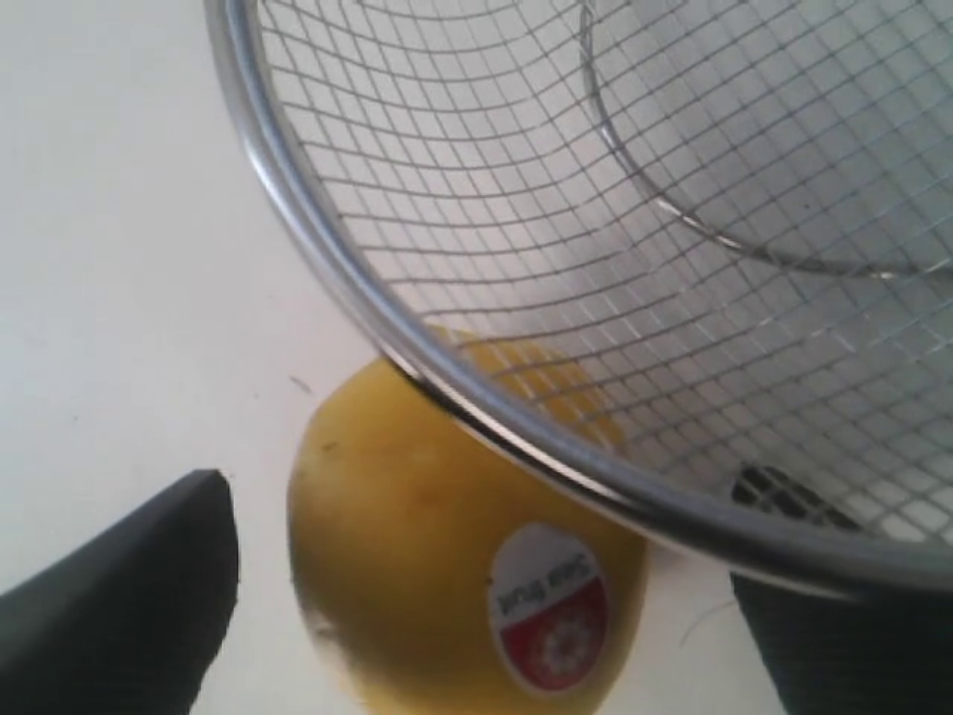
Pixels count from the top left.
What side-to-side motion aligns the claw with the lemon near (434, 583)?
7 mm left
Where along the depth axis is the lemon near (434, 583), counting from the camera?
89 mm
